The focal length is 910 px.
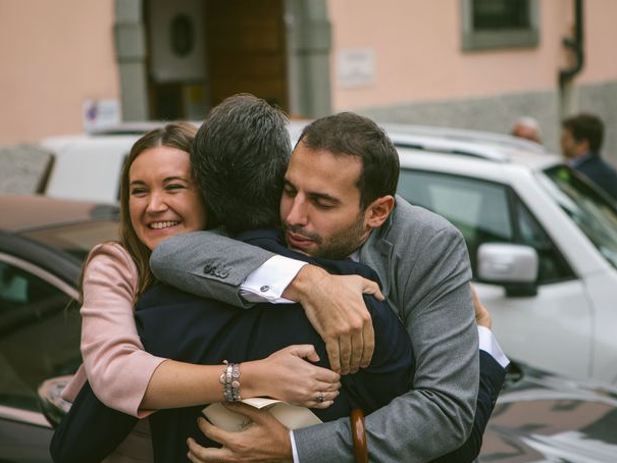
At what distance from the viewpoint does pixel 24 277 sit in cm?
322

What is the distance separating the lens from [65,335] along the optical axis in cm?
329

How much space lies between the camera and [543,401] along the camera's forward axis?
316cm

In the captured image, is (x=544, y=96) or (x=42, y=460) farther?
(x=544, y=96)

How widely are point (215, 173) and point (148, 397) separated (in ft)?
1.49

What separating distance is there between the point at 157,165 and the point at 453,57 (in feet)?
33.8

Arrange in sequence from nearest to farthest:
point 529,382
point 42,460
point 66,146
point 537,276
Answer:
1. point 42,460
2. point 529,382
3. point 537,276
4. point 66,146

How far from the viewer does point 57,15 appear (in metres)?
8.46

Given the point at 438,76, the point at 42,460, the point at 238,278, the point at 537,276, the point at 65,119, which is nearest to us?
the point at 238,278

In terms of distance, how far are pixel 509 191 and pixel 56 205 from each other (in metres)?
2.08

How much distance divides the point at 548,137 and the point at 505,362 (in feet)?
39.2

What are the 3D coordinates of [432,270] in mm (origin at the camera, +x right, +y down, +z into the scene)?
(248, 78, 1820)

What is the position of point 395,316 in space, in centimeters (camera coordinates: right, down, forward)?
(17, 17, 178)

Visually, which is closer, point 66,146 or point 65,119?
point 66,146

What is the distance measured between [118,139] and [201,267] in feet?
11.2

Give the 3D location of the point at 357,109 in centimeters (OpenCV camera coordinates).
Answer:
(57, -143, 1073)

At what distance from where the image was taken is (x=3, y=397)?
3074 mm

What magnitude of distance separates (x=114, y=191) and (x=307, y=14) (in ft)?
19.4

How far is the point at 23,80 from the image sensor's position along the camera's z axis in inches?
328

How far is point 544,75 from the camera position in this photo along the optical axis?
522 inches

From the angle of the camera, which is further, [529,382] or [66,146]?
[66,146]

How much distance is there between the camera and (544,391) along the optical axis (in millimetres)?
3263

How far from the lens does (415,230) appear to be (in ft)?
6.13
